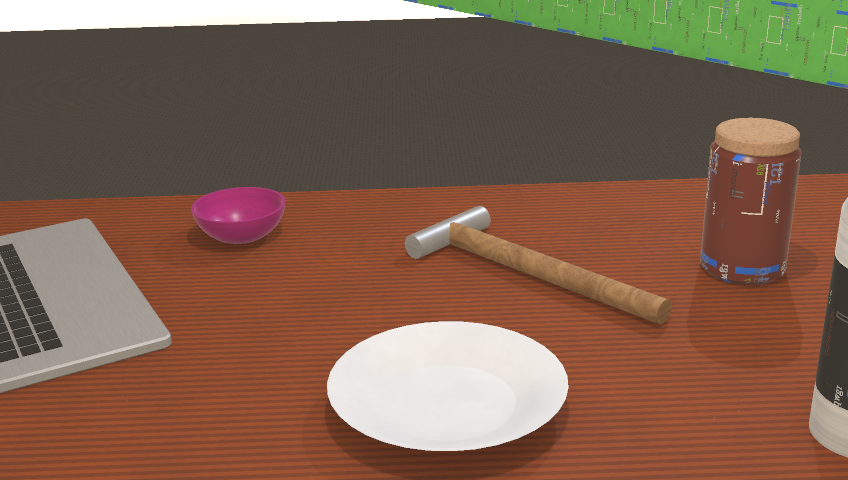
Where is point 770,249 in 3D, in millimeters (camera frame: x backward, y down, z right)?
(-1029, 9, 342)

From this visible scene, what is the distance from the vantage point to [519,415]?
838 mm

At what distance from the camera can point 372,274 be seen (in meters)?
1.094

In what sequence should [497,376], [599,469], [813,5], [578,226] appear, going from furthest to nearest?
[813,5] → [578,226] → [497,376] → [599,469]

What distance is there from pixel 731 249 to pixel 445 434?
38.7cm

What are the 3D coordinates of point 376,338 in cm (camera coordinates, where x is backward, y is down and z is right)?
(-92.2, 8.7, -4.2)

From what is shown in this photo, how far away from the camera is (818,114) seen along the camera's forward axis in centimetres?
392.1

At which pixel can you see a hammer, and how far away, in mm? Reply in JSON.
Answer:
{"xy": [534, 264], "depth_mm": 1062}

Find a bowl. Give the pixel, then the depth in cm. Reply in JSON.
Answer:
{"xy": [239, 210], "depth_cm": 122.3}

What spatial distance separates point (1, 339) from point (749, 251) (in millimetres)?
717

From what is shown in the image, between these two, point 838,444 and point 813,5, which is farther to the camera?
point 813,5

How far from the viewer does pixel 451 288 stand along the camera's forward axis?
1060 millimetres

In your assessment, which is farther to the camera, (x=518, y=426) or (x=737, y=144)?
(x=737, y=144)

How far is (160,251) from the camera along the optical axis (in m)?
1.159

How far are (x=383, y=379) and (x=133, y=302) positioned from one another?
28.8cm

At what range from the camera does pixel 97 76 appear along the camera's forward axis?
4.672 metres

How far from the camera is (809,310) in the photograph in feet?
3.278

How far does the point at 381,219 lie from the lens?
1.226 metres

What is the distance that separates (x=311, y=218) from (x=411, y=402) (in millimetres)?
421
